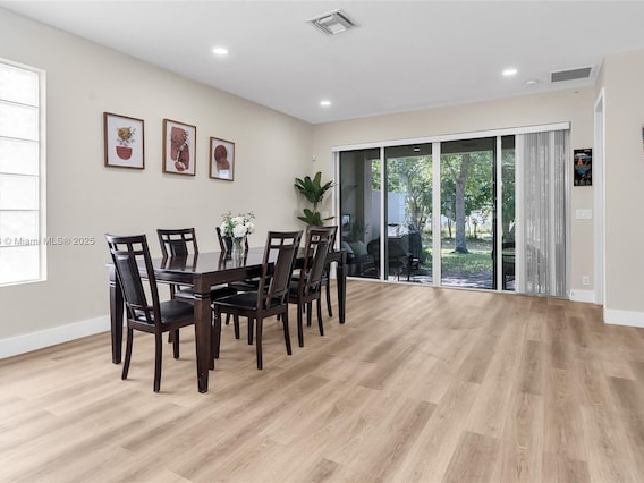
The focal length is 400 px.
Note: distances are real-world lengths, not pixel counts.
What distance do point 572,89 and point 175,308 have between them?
5503 millimetres

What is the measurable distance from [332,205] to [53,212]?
451cm

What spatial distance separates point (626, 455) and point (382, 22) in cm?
338

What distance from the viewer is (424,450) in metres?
1.94

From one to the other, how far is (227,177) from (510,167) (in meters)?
3.97

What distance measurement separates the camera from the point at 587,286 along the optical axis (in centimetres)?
523

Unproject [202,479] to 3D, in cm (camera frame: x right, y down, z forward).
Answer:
(-51, 102, 170)

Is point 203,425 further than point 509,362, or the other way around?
point 509,362

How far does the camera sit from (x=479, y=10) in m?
3.27

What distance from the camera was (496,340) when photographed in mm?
3646

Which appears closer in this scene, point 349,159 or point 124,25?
point 124,25

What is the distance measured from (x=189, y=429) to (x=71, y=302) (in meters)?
2.25

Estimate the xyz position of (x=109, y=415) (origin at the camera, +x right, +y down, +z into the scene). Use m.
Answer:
(-1.20, 0.98, 2.22)

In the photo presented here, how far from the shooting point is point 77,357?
10.3ft

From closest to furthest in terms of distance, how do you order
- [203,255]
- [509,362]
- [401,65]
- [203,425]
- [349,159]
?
[203,425], [509,362], [203,255], [401,65], [349,159]

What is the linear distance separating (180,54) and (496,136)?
14.2ft

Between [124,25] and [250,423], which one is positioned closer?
[250,423]

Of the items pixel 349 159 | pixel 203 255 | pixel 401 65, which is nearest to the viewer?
pixel 203 255

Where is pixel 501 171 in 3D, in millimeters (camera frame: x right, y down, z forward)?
(2569, -999, 5807)

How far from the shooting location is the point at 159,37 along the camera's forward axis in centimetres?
367

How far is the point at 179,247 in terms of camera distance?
3875mm

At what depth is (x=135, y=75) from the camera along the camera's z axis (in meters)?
4.13

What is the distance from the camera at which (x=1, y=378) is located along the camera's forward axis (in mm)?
2716
